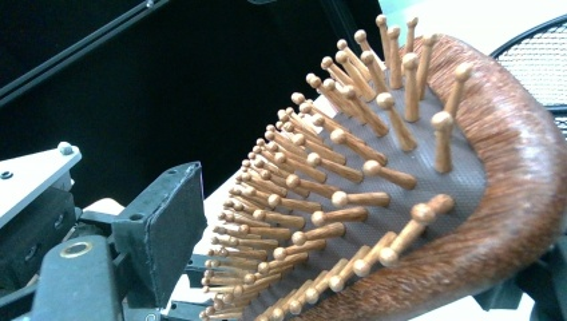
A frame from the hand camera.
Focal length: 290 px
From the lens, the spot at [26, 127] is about 0.926 m away.
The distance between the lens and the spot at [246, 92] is 1.348 m.
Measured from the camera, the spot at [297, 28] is 1.403 m away.
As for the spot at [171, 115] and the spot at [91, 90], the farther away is the spot at [171, 115].
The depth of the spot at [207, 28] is 1.203 m.
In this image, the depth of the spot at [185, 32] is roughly 1.151 m.
